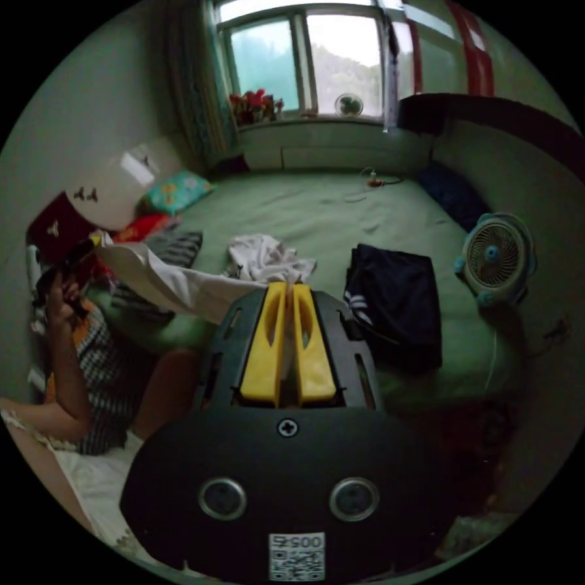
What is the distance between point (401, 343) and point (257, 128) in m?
2.142

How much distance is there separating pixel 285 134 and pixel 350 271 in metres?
1.701

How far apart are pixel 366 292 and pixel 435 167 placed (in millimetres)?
1581

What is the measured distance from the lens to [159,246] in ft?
2.383

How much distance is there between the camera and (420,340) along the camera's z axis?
0.421 metres

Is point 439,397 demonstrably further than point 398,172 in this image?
No

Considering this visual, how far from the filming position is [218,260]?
31.59 inches

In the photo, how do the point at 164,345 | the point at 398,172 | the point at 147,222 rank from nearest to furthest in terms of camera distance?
the point at 164,345
the point at 147,222
the point at 398,172

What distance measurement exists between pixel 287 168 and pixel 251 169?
436 mm

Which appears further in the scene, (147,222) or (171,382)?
(147,222)

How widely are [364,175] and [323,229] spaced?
3.457 ft

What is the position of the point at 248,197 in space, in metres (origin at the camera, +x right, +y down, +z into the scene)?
(-0.327, -0.699, 1.234)

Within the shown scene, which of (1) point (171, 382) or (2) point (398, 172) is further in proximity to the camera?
(2) point (398, 172)

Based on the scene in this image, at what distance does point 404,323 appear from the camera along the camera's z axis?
0.455m

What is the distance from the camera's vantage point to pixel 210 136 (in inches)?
55.46

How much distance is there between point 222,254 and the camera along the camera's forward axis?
82.7 centimetres

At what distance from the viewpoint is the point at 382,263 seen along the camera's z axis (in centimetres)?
56.9

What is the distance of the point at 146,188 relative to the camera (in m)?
1.189

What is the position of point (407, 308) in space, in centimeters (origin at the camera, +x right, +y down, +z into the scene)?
(34.3, 4.8, 48.4)

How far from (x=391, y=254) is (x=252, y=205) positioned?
94.8 centimetres

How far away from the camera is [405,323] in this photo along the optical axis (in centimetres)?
45.5

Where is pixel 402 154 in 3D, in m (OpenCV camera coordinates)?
(1.063, -1.340, 1.281)

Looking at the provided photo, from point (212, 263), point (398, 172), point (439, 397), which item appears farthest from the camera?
point (398, 172)
